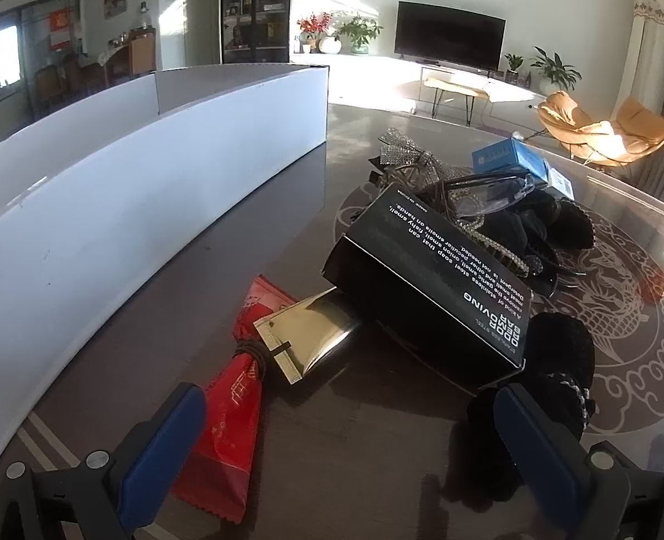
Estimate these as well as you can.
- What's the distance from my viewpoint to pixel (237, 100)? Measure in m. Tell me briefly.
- Seen from the camera, pixel (237, 100) lies at a depth of 0.251 meters.
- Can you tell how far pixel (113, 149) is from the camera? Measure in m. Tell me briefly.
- Along the camera's viewing axis, pixel (113, 149) is 0.162 meters out.
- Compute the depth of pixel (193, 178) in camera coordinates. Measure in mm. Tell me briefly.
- Pixel (193, 178) has a depth from the camera of 236 millimeters.
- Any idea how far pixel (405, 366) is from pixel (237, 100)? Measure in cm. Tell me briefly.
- The vector from pixel (405, 366) to pixel (237, 100) has a length of 23.5 centimeters.
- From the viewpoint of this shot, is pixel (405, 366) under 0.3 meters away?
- Yes
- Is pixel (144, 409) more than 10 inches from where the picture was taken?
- No
